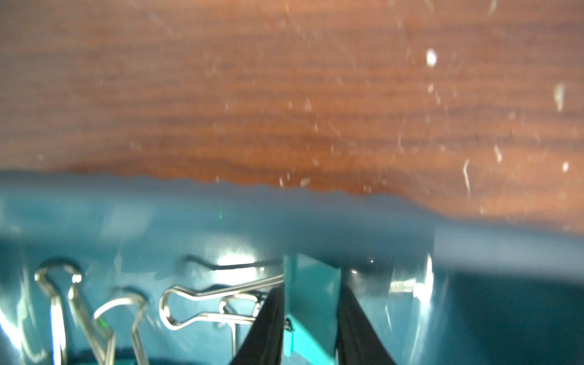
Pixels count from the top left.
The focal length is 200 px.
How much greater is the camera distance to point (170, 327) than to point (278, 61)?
Around 0.021 meters.
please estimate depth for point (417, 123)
Around 0.092 meters.
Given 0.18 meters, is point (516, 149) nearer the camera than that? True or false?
True.
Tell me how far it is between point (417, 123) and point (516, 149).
Around 0.049 meters.
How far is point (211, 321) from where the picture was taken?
Around 0.107 meters.
